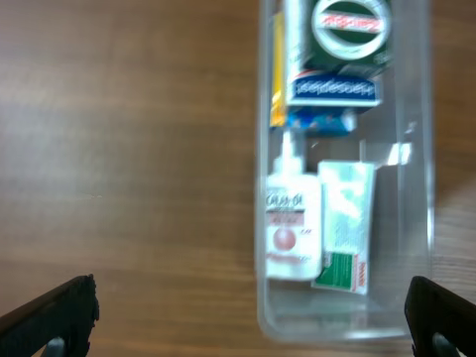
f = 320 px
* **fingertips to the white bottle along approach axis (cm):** 18.8
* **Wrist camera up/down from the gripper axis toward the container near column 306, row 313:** down
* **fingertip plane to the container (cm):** 16.2
